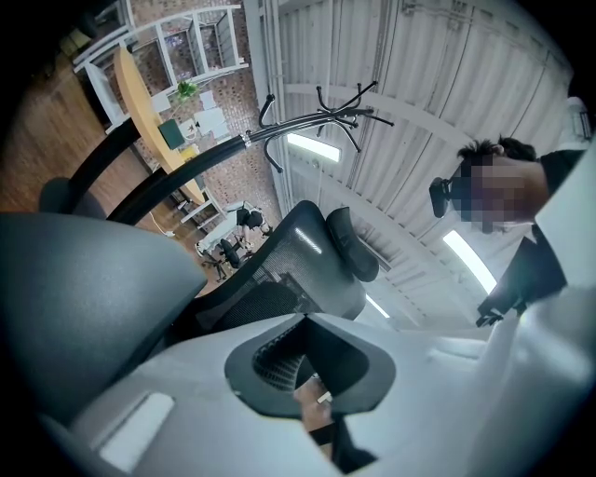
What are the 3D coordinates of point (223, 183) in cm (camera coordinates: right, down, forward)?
(-165.5, -121.3, 265.6)

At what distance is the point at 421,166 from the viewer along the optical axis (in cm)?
132.0

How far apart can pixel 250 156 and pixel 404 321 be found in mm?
5596

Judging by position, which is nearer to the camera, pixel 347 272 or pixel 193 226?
pixel 347 272

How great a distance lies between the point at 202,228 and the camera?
2.893m

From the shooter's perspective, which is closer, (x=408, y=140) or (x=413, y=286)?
(x=408, y=140)

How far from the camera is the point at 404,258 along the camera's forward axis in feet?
7.804

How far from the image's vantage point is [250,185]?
10.312ft

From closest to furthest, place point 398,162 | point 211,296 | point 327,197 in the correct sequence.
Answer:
point 211,296 < point 398,162 < point 327,197

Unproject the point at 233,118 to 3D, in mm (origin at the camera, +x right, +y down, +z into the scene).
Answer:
(-1239, -2215, 1924)

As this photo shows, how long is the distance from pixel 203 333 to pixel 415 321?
4.289 meters

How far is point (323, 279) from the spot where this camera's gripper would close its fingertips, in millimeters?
372

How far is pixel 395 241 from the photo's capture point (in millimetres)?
2078

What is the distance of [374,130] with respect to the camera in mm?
1493

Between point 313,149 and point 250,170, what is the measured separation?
1.698m

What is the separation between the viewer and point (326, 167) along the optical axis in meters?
2.632

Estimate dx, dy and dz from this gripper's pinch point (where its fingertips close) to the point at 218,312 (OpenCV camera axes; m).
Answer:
(-0.207, 0.119, 0.177)

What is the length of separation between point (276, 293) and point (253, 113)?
3.216 metres

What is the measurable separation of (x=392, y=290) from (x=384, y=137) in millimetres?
3311

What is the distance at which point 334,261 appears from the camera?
0.510 meters

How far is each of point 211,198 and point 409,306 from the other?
16.557 ft

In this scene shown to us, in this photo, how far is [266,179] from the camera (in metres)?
3.330

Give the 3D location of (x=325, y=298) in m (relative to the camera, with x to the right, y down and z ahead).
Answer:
(0.082, 0.200, 0.462)

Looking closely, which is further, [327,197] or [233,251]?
[327,197]

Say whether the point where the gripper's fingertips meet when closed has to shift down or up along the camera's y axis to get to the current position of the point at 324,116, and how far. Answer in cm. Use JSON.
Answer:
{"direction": "up", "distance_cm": 52.1}

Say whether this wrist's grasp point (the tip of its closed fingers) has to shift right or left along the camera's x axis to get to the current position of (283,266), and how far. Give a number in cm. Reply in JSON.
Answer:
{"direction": "left", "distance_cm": 5.9}

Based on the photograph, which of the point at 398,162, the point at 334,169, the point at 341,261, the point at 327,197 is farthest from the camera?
the point at 327,197
